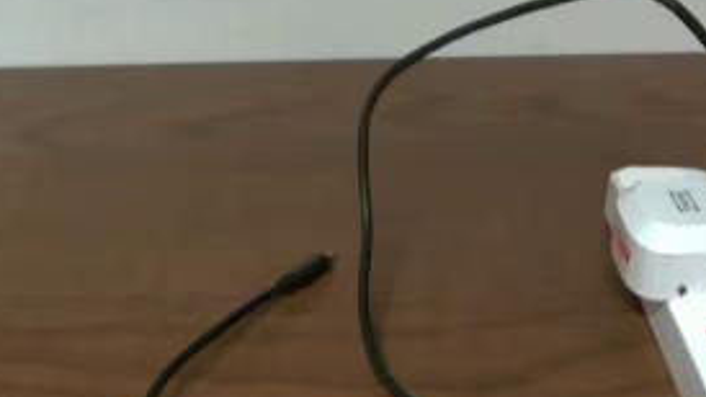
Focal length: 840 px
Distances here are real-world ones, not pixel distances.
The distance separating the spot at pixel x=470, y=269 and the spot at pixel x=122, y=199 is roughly 20 centimetres.
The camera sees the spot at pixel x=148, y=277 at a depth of 41 centimetres.
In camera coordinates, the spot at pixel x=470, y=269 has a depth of 40 centimetres.
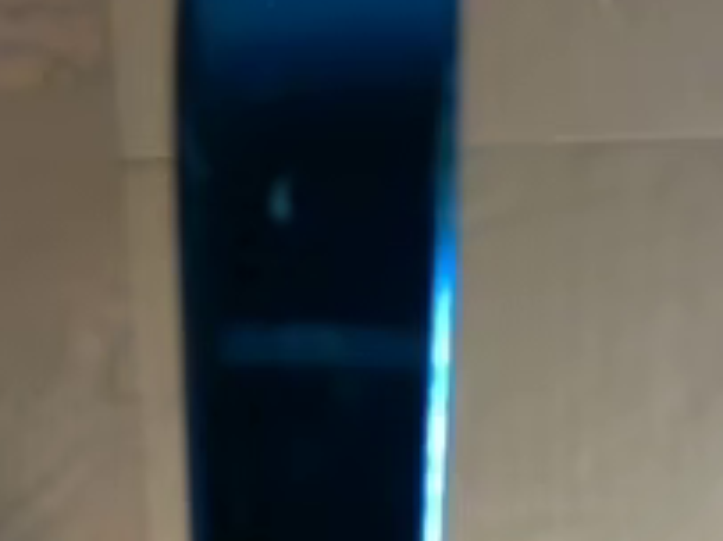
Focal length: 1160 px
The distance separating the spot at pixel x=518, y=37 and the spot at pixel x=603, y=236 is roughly 16 centimetres.
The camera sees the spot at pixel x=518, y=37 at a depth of 85 centimetres.
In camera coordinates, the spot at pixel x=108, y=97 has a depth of 87 centimetres.
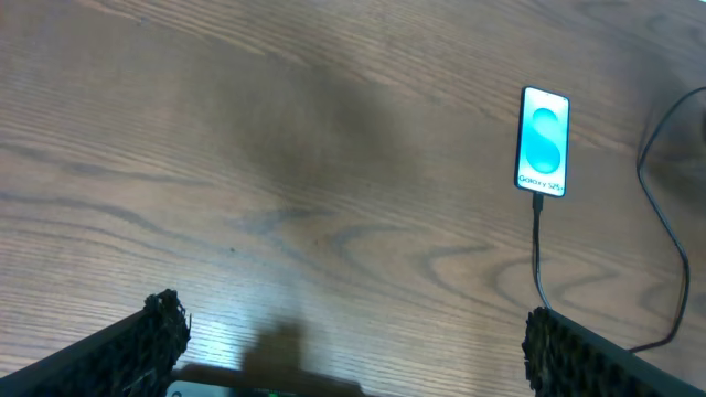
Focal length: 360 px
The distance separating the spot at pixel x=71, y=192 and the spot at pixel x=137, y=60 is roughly 17 centimetres.
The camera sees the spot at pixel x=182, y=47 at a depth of 44 centimetres.
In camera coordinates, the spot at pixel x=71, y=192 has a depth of 38 centimetres.
